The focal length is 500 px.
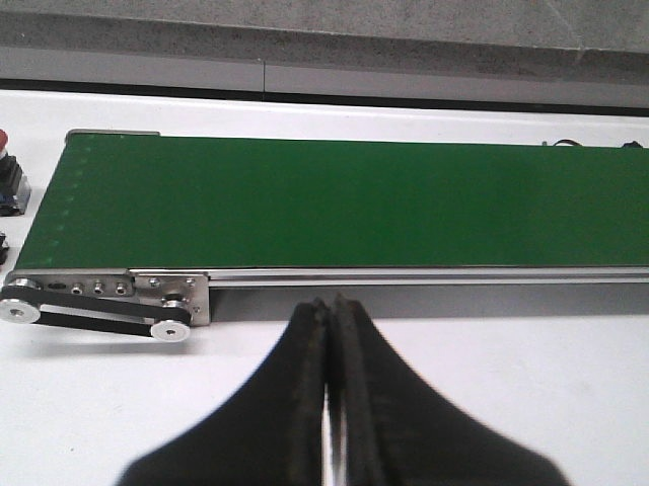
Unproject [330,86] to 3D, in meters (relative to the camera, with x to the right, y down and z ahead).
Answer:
(0.006, -0.165, 0.612)

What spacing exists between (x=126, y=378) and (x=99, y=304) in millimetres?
65

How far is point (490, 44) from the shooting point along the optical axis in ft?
1.866

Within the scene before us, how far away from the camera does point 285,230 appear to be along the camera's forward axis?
0.382 metres

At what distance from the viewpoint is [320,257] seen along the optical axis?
14.43 inches

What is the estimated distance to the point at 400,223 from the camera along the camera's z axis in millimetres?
398

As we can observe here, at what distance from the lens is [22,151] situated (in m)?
0.511

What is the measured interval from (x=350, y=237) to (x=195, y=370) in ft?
0.501

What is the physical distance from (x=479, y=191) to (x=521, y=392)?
165 millimetres

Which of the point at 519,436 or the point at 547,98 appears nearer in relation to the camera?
the point at 519,436

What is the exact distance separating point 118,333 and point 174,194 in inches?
4.42

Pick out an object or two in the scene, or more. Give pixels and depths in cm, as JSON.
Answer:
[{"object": "green conveyor belt", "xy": [345, 203], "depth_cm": 40.9}]

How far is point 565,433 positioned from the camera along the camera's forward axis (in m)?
0.366

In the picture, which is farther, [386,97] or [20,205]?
[386,97]

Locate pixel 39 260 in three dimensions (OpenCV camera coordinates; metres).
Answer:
(-0.194, 0.027, 0.340)

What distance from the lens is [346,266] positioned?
36.4 centimetres

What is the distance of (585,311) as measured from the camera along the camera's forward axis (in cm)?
44.4

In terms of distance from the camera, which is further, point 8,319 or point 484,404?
point 484,404
